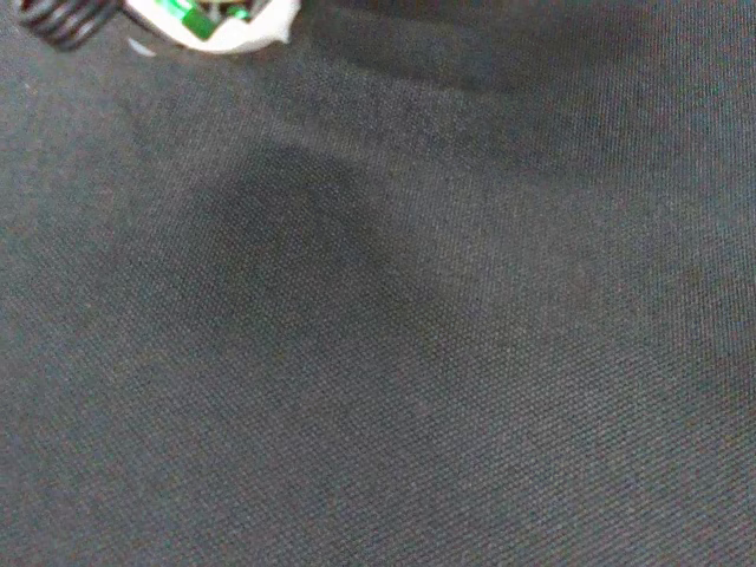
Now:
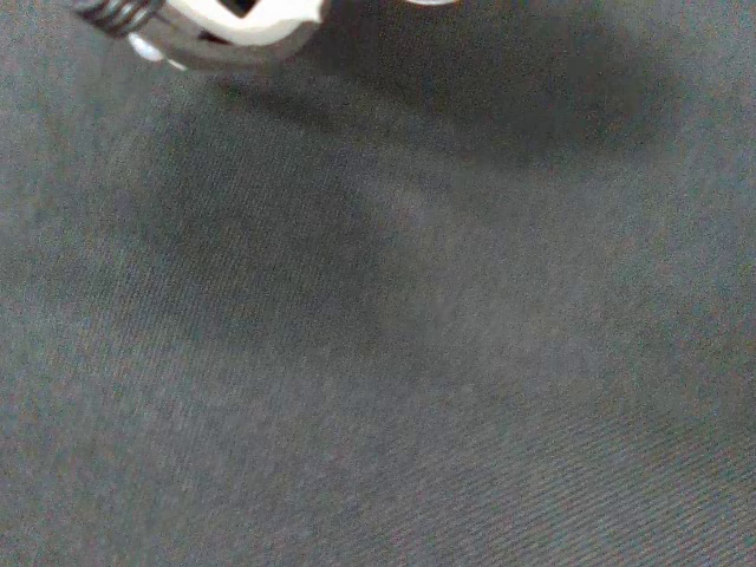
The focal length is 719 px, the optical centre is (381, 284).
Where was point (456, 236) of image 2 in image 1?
[505, 191]
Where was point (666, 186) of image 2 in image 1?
[707, 133]
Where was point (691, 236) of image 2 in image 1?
[733, 179]
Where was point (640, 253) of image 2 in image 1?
[684, 197]
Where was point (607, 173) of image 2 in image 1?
[648, 124]
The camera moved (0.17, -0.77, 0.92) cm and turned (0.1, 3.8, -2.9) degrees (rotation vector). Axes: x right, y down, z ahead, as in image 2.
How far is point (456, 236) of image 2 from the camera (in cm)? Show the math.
Match in image 1: (505, 191)
Lens distortion: small
With the camera's turn undone = (505, 191) rotated by (-0.1, -3.8, 2.9) degrees = (461, 198)
Parallax in y = 198 - 236 = -38 px
Pixels from centre = 198 - 284 = -86 px
Depth = (focal length × move down - pixels from centre × move ahead) / parallax = (719 × (-0.77) - (-86) × 0.92) / (-38) = (-553.63 - (-79.12)) / (-38) = -474.51 / (-38) = 12.5 cm
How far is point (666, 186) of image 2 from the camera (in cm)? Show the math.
Match in image 1: (707, 133)
Lens distortion: small
With the camera's turn undone = (707, 133) rotated by (-0.1, -3.8, 2.9) degrees = (658, 153)
Parallax in y = 153 - 186 = -33 px
Pixels from centre = 153 - 284 = -131 px
Depth = (focal length × move down - pixels from centre × move ahead) / parallax = (719 × (-0.77) - (-131) × 0.92) / (-33) = (-553.63 - (-120.52)) / (-33) = -433.11 / (-33) = 13.1 cm
